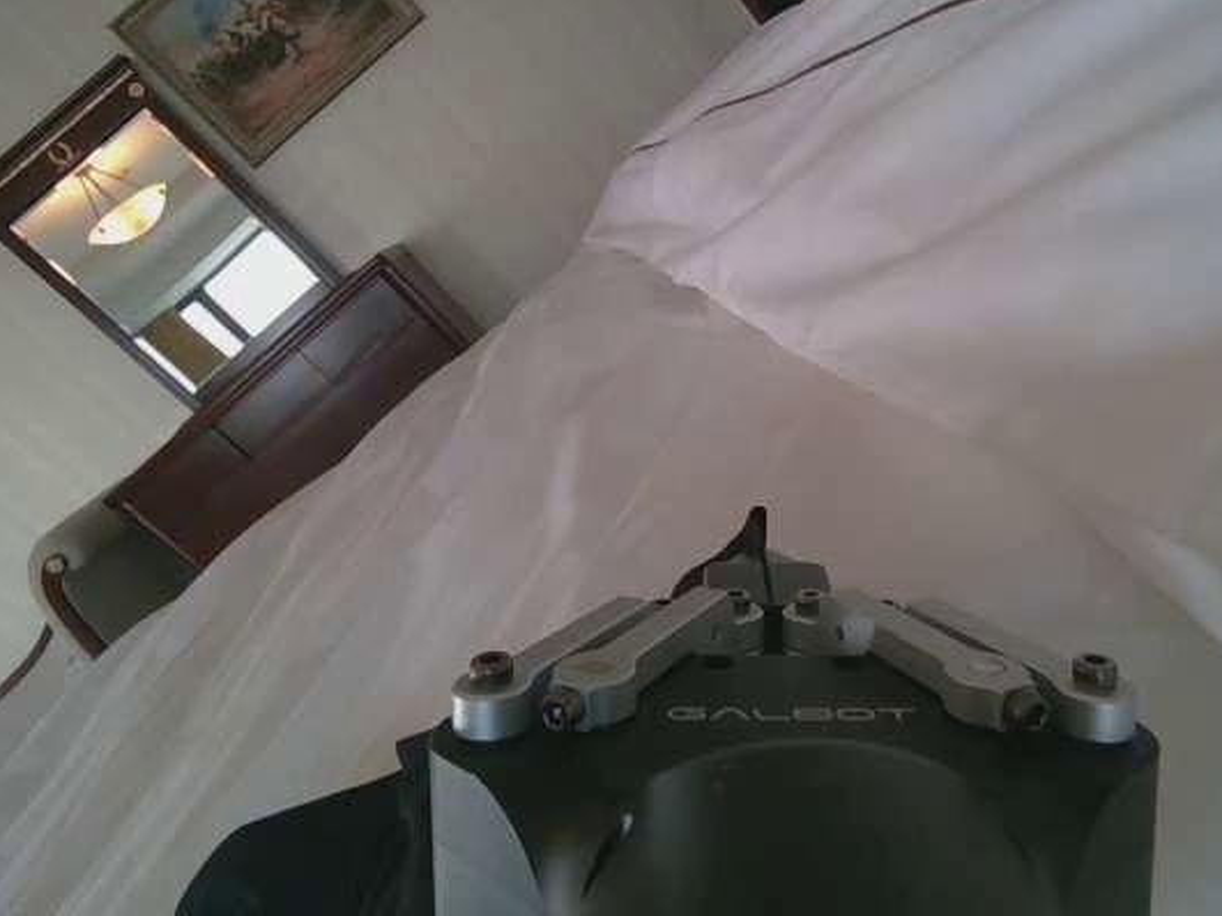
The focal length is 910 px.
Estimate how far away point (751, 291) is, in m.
0.468
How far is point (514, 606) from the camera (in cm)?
41.6
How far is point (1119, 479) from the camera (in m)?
0.169
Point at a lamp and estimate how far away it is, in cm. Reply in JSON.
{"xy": [132, 215], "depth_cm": 298.9}
